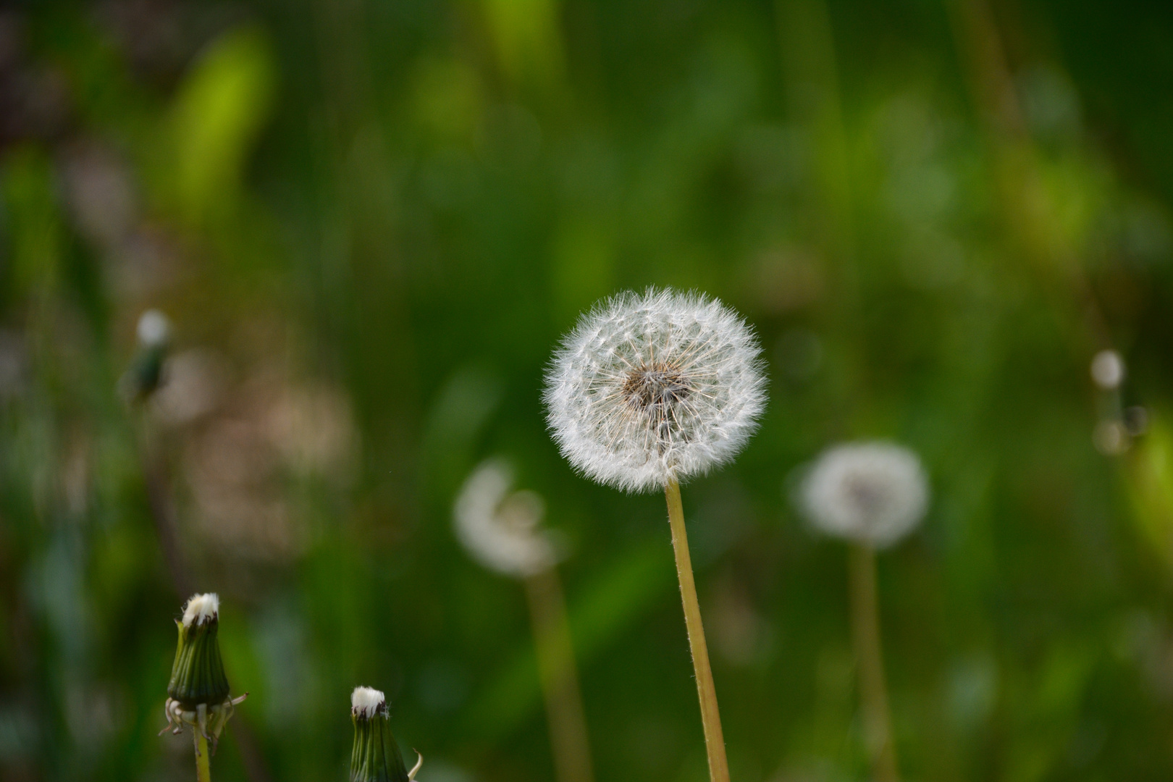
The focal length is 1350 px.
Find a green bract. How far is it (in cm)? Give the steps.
Pixel: (198, 666)
Edges: (196, 706), (200, 620)
Size in pixels = sqrt((200 - 196)^2 + (706 - 620)^2) = 86 px
Actual size ≈ 1.5 cm
Depth = focal length * actual size / size in pixels = 1350 * 1.5 / 86 = 23.5 cm
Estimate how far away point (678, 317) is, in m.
0.276
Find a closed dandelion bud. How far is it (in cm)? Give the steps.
Pixel: (200, 672)
Edges: (198, 594), (204, 738)
Size in pixels = sqrt((204 - 198)^2 + (738 - 594)^2) = 144 px
Actual size ≈ 2.5 cm
Depth = focal length * actual size / size in pixels = 1350 * 2.5 / 144 = 23.4 cm
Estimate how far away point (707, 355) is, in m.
0.281
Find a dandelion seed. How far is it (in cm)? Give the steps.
Pixel: (654, 388)
Edges: (552, 428), (758, 350)
Size in pixels = sqrt((758 - 552)^2 + (428 - 350)^2) = 220 px
Actual size ≈ 4.5 cm
Depth = focal length * actual size / size in pixels = 1350 * 4.5 / 220 = 27.6 cm
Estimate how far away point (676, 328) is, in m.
0.282
